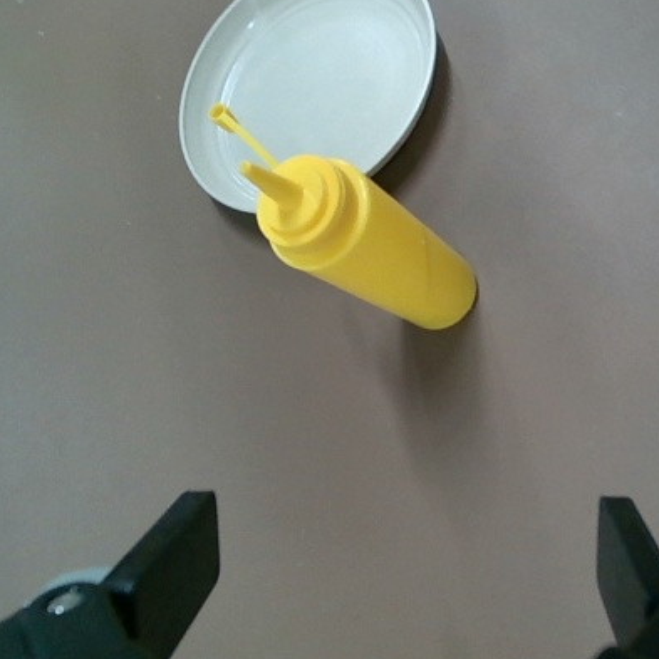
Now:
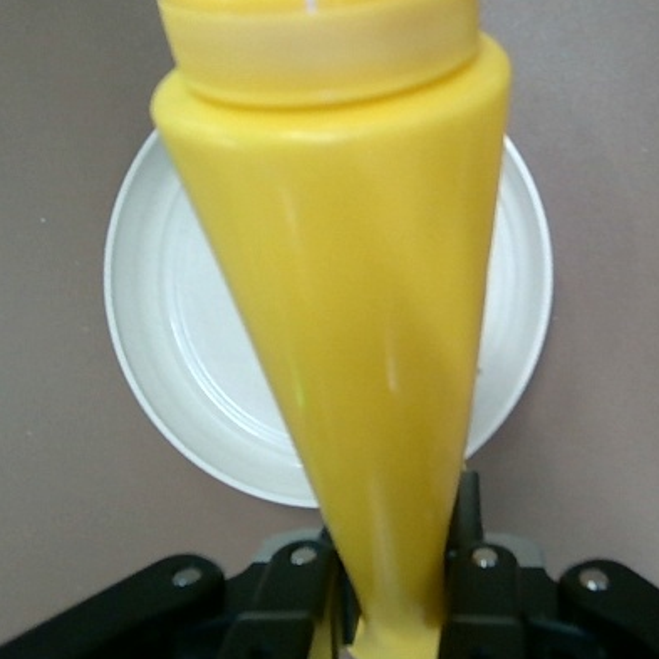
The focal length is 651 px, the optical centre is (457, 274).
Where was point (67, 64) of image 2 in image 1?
[184, 12]
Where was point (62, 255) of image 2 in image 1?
[165, 116]
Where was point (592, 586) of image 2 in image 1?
on the gripper
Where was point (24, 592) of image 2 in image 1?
[111, 327]
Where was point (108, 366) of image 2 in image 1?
[181, 175]
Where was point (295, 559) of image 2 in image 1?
on the gripper
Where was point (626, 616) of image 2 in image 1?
on the gripper
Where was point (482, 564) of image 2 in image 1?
on the gripper
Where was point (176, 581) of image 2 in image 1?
on the gripper
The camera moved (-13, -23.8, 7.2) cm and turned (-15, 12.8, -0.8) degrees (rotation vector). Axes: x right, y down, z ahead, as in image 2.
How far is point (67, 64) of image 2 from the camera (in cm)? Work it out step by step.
Same point in image 1: (184, 12)
Lens distortion: small
Without the rotation = (184, 12) rotated by (15, -12.8, 0.8) degrees = (-74, -285)
Disparity in y = -285 - 64 = -349 px
Pixels from centre = -285 - 274 = -559 px
Depth = (focal length · move down - pixels from centre · move ahead) / disparity = (651 · (-23.8) - (-559) · 7.2) / (-349) = (-15493.8 - (-4024.8)) / (-349) = -11469 / (-349) = 32.9 cm
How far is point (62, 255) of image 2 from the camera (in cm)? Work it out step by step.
Same point in image 1: (165, 116)
Lens distortion: small
Without the rotation = (165, 116) rotated by (15, -12.8, 0.8) degrees = (-80, -131)
Disparity in y = -131 - 255 = -386 px
Pixels from centre = -131 - 274 = -405 px
Depth = (focal length · move down - pixels from centre · move ahead) / disparity = (651 · (-23.8) - (-405) · 7.2) / (-386) = (-15493.8 - (-2916)) / (-386) = -12577.8 / (-386) = 32.6 cm
